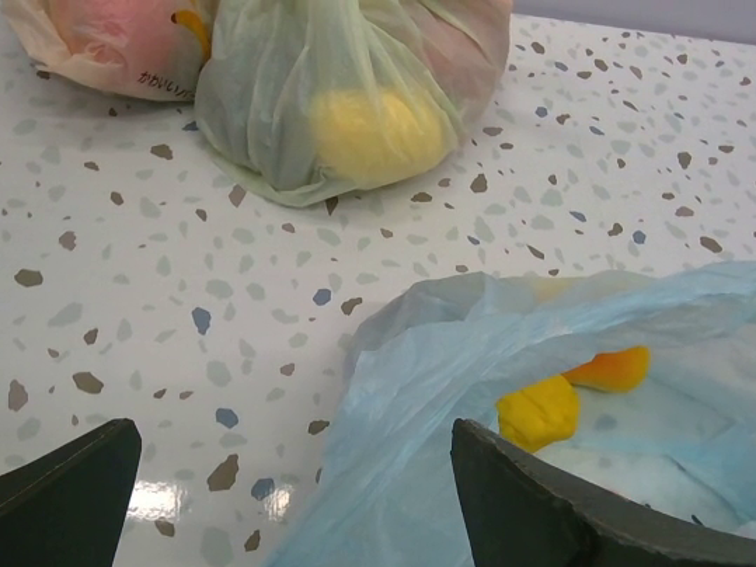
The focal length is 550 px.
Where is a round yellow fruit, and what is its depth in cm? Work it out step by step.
Position in the image: (380, 139)
Endpoints: (380, 90), (380, 185)
Size in the image = 185 - 90 = 95 px
Real size ≈ 6.6 cm
Depth = focal length * real size / size in the image = 550 * 6.6 / 95 = 38.2 cm
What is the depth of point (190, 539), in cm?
31.9
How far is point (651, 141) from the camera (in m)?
0.536
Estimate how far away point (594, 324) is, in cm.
23.0
